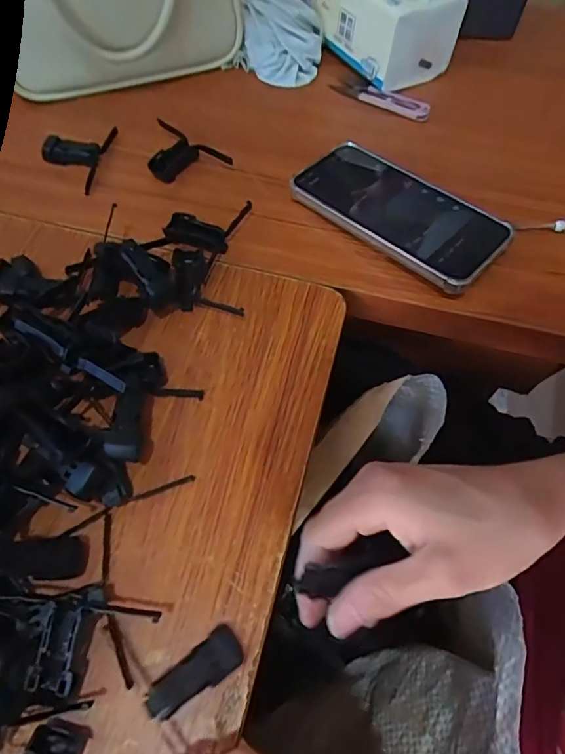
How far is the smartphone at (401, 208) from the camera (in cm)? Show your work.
Edge pixels: (318, 160), (488, 265)
True span parallel to the image plane ≈ 15.9 cm
Span in the image = √((488 − 318)² + (265 − 160)²) = 200 px
Focal length ≈ 480 px
Distance from the camera = focal length × true span / span in the image = 480 × 15.9 / 200 = 38.2 cm
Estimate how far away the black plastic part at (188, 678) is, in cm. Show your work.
Edge pixels: (149, 716), (238, 638)
True span parallel to the image plane ≈ 5.6 cm
Span in the image = √((238 − 149)² + (716 − 638)²) = 118 px
Distance from the camera = focal length × true span / span in the image = 480 × 5.6 / 118 = 22.8 cm
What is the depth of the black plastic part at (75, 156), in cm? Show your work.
Edge pixels: (42, 143), (112, 143)
True span parallel to the image plane ≈ 6.1 cm
Span in the image = 112 − 42 = 70 px
Distance from the camera = focal length × true span / span in the image = 480 × 6.1 / 70 = 41.8 cm
